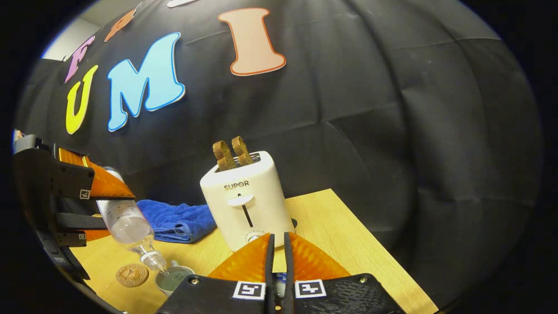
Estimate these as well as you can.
**Question:** What's farther from the viewpoint: the surface at column 355, row 200 or the surface at column 405, row 215?
**Answer:** When the surface at column 355, row 200 and the surface at column 405, row 215 are compared by camera distance, the farther is the surface at column 355, row 200.

**Question:** Quick one: depth of the surface at column 377, row 135 in centimeters?
**Answer:** The surface at column 377, row 135 appears at a camera distance of 38.7 cm.

**Question:** What's the depth to the surface at column 353, row 269 in centimeters?
**Answer:** Relative to the camera, the surface at column 353, row 269 sits at a depth of 16.8 cm.

**Question:** Report the depth value at the surface at column 187, row 166. (in centimeters)
**Answer:** Along the camera's viewing axis, the surface at column 187, row 166 is 45.4 cm out.

**Question:** what depth is the surface at column 273, row 47 at
(in centimeters)
**Answer:** The camera sees the surface at column 273, row 47 at a depth of 42.9 cm.

**Question:** At what distance from the camera does the surface at column 294, row 113 appear in centimeters?
**Answer:** The estimated depth of the surface at column 294, row 113 from the camera is 46.4 cm.

